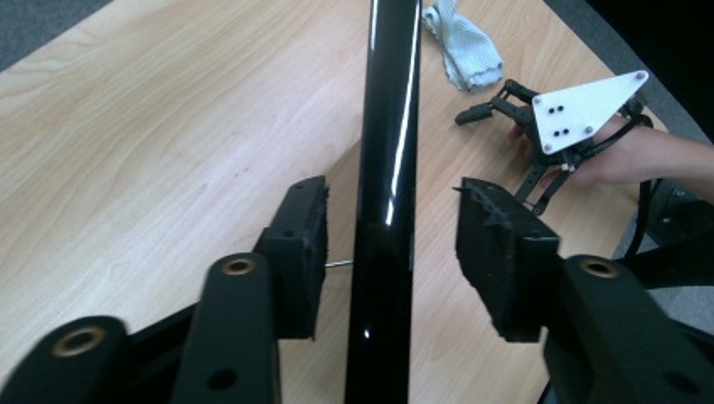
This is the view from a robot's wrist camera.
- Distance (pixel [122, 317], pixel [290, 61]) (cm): 29.0
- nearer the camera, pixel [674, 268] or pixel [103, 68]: pixel [103, 68]
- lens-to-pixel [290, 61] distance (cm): 38.8
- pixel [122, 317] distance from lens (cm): 30.5
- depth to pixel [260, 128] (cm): 36.6
